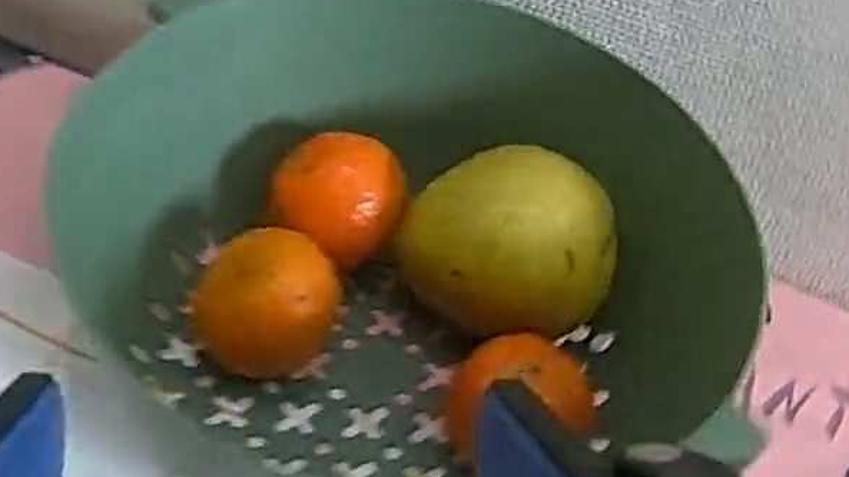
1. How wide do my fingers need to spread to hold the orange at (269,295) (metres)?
0.039 metres.
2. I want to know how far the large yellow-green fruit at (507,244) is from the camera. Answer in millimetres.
299 millimetres.
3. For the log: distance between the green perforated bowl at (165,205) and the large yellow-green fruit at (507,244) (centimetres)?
10.5 centimetres.
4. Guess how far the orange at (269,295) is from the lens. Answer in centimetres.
29.4 centimetres.
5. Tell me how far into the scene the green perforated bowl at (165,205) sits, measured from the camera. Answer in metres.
0.331 metres.
